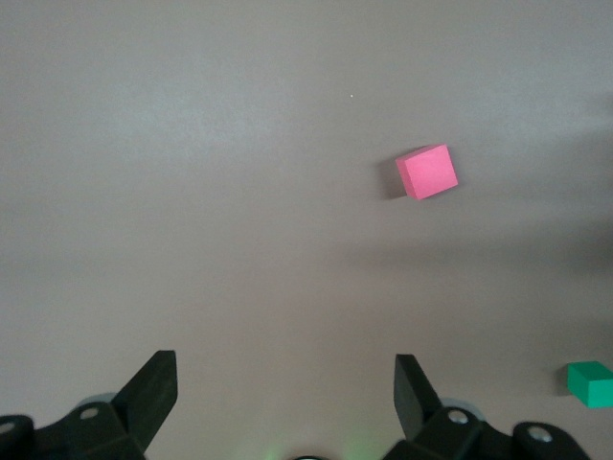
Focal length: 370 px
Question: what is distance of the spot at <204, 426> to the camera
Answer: Approximately 67.0 cm

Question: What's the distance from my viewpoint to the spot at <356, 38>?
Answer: Approximately 52.5 cm

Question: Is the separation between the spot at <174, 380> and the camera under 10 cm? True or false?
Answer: False

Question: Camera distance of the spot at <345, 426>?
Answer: Approximately 66.3 cm

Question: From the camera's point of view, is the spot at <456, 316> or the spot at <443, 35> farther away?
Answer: The spot at <456, 316>

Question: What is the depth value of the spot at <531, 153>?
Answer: Approximately 55.4 cm

